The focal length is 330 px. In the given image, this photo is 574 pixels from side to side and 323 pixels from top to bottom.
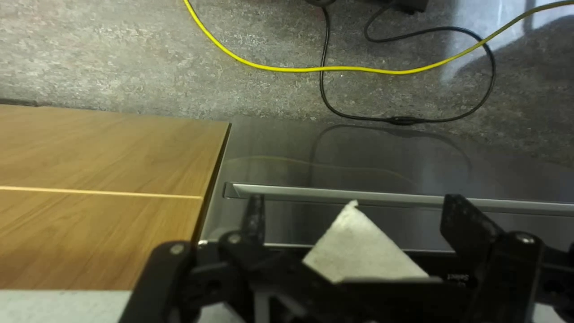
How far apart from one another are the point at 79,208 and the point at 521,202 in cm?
39.5

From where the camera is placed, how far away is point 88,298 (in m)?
0.149

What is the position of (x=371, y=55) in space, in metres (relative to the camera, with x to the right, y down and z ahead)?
(0.239, -0.304, 0.940)

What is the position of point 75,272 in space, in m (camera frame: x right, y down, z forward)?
(-0.121, 0.063, 0.187)

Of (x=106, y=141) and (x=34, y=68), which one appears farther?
(x=34, y=68)

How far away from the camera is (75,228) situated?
23.3cm

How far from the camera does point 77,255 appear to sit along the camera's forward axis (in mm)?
202

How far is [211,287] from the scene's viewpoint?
0.374ft

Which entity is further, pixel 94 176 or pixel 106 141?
pixel 106 141

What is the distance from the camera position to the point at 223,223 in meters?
0.212

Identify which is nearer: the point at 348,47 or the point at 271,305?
the point at 271,305

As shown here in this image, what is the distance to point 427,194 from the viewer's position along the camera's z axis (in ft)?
1.019

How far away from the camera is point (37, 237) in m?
0.219

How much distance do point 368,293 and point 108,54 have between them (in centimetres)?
97.5

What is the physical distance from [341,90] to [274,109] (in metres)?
0.202

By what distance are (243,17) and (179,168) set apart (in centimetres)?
62.3

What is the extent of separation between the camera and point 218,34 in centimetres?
88.3

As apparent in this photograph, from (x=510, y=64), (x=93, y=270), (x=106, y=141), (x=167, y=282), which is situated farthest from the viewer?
(x=510, y=64)

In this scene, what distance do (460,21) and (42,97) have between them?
1.166 meters

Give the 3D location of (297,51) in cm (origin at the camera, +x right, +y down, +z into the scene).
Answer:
(2.7, -30.7, 91.6)

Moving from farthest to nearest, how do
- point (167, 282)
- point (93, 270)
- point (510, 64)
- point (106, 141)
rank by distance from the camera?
point (510, 64)
point (106, 141)
point (93, 270)
point (167, 282)

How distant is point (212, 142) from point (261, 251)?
1.526 feet

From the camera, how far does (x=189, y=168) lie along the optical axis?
15.44 inches
